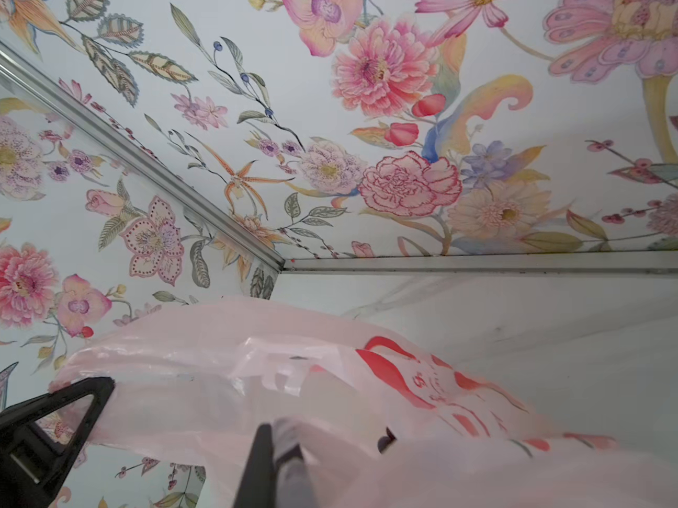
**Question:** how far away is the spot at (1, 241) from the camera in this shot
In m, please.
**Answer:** 0.48 m.

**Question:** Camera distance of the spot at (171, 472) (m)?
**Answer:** 0.71 m.

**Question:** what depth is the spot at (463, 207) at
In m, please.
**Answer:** 0.56 m.

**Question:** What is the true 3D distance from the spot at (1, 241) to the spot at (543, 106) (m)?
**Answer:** 0.77 m.

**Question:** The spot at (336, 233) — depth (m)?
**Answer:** 0.73 m.

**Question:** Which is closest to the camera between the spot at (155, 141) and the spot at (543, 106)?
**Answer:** The spot at (543, 106).

